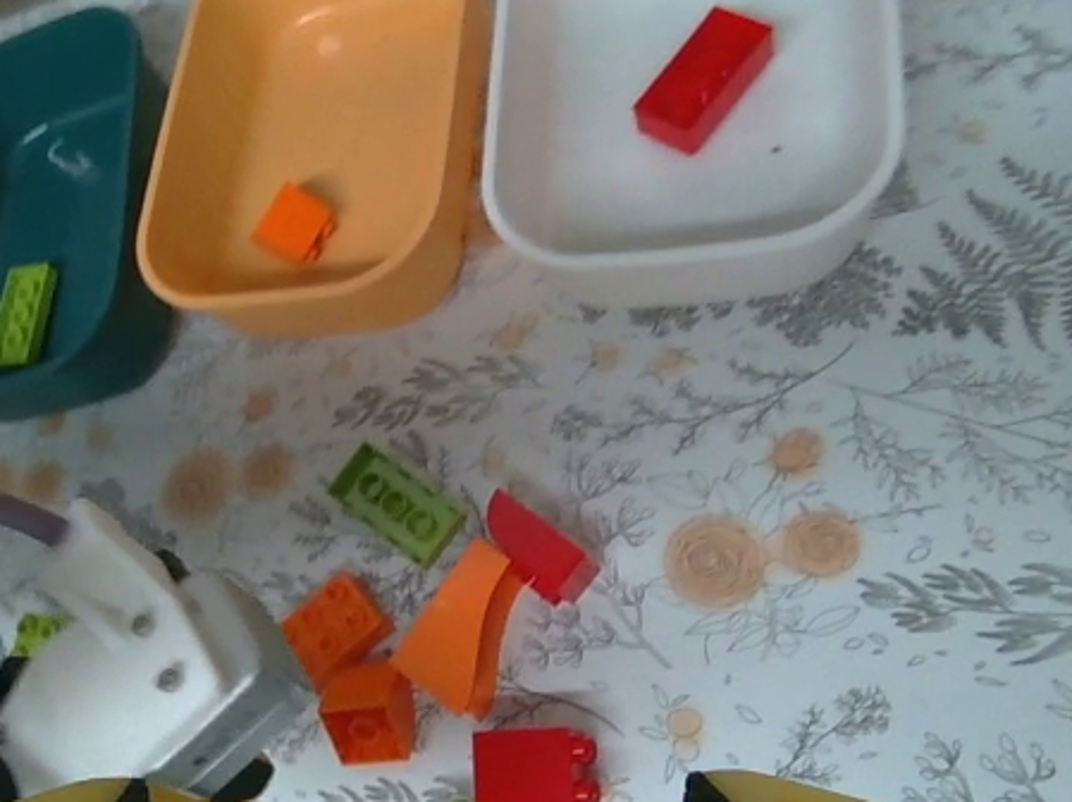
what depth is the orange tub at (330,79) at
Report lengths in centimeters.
54.0 centimeters

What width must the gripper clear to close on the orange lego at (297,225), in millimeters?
35 millimeters

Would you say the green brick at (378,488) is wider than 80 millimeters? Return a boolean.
False

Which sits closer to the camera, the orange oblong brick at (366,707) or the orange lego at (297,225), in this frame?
The orange oblong brick

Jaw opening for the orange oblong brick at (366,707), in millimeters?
39 millimeters

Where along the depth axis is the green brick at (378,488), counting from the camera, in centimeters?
43.3 centimeters

